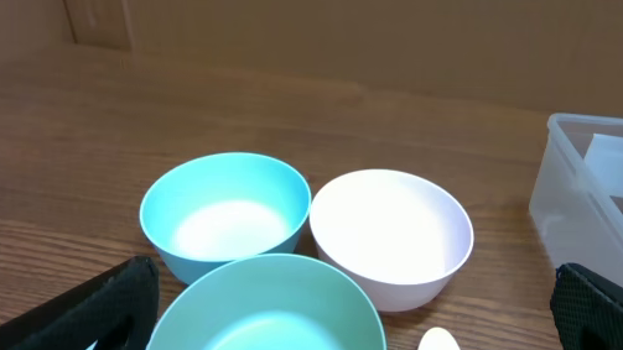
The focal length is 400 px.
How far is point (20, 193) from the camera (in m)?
0.341
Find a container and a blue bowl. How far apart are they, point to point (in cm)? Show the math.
Container: at (392, 230), depth ≈ 34.2 cm
Blue bowl: at (224, 207), depth ≈ 34.7 cm
Difference across the image ≈ 14.5 cm
Depth difference = 34.7 − 34.2 = 0.5 cm
Straight-line distance = √(difference across the image² + depth difference²) = √(14.5² + 0.5²) = 14.5 cm
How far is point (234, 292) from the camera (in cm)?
24.5
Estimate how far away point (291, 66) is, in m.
0.619
